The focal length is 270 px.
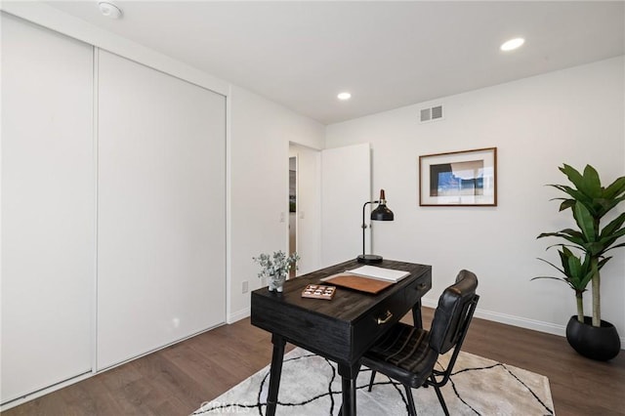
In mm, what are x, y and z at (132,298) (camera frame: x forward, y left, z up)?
(2148, 1446, -725)

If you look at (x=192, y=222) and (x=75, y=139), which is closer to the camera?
(x=75, y=139)

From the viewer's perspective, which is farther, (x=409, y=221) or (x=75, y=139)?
(x=409, y=221)

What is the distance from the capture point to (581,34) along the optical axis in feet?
6.65

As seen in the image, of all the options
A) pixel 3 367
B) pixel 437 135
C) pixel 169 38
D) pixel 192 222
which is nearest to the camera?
pixel 3 367

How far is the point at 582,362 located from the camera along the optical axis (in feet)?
6.86

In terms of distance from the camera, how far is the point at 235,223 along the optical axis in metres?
2.89

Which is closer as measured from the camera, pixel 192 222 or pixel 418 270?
pixel 418 270

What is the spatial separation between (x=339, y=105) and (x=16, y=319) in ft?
11.4

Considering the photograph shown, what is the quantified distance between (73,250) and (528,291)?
3.99 metres

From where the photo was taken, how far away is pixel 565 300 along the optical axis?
253 centimetres

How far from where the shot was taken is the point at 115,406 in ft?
5.39

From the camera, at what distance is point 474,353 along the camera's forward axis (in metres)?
2.23

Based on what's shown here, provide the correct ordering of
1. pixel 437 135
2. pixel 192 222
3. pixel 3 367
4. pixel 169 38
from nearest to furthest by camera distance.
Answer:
pixel 3 367 → pixel 169 38 → pixel 192 222 → pixel 437 135

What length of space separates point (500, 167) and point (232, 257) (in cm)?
300

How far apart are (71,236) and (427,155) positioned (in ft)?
11.5

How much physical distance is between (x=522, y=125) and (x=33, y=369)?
4489 mm

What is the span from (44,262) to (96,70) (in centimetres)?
140

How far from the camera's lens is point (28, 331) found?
1.71m

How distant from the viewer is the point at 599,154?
7.85ft

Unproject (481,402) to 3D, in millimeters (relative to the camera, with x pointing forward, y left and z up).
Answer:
(1652, -1046, -1202)

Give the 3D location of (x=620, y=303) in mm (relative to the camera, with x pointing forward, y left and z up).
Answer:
(2303, -2650, -819)

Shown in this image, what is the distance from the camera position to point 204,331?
265cm
